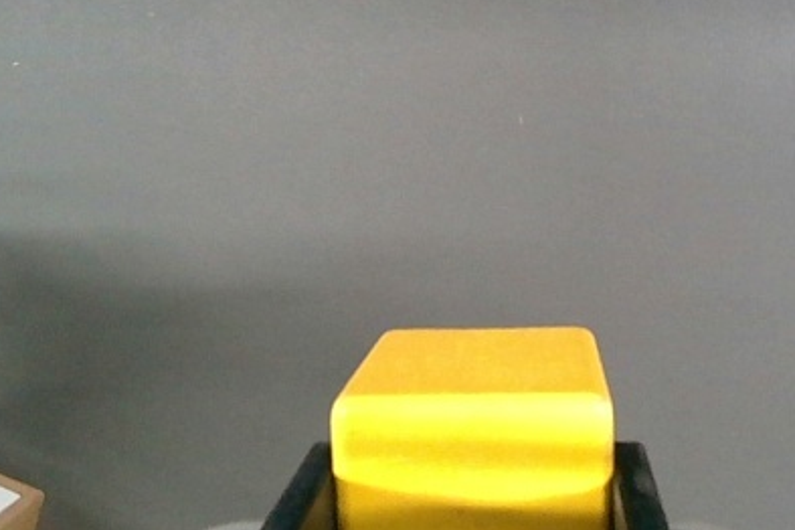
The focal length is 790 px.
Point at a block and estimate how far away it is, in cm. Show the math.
Position in the image: (472, 488)
Edges: (337, 496), (612, 491)
Size in the image = √((612 - 337)² + (496 - 491)²) = 275 px
Actual size ≈ 5.0 cm
Depth = focal length · actual size / size in the image = 790 · 5.0 / 275 = 14.4 cm
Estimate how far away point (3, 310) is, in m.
0.644
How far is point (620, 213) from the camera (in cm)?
57.8
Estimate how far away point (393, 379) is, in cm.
15.0
